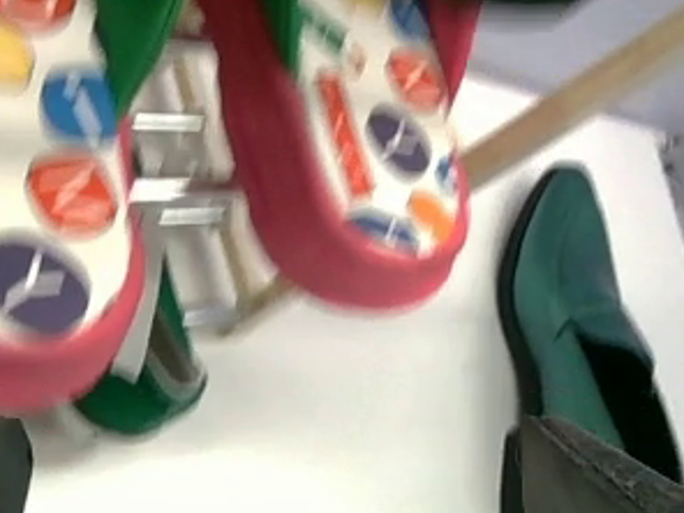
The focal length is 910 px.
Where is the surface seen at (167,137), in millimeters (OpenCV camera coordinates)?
(-101, -68, 526)

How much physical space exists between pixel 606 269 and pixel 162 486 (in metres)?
0.36

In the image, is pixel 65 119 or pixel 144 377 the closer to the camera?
pixel 65 119

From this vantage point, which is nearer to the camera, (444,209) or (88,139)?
(88,139)

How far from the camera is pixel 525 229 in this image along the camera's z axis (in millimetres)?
666

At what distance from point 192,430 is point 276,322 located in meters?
0.09

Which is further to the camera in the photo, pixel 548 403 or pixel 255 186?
pixel 548 403

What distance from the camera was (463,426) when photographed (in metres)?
0.59

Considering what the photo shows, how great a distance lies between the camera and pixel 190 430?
472 millimetres

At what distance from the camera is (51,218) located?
21.7 cm

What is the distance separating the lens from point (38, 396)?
0.706ft

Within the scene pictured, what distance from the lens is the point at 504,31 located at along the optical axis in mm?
709

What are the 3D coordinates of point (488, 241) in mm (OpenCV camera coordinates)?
(108, -10, 677)

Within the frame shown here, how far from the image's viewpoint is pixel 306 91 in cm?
28.6

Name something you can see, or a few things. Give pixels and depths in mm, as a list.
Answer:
- shelf (188, 202): 295 mm

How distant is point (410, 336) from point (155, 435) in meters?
0.20

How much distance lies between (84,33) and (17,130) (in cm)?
3.8

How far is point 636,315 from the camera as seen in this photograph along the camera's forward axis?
75.6 centimetres
